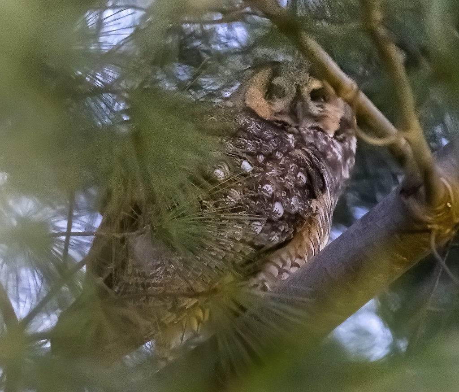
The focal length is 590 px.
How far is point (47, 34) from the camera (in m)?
0.344
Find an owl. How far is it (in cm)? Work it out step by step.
Position in the image: (240, 202)
Edges: (104, 351), (341, 98)
Apparent span = √((341 − 104)² + (351 − 98)²) = 347 px
True span ≈ 32.0 cm
Distance = focal length × true span ÷ apparent span = 590 × 32.0 ÷ 347 = 54.4 cm
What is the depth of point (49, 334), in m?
0.392
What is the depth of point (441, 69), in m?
0.354
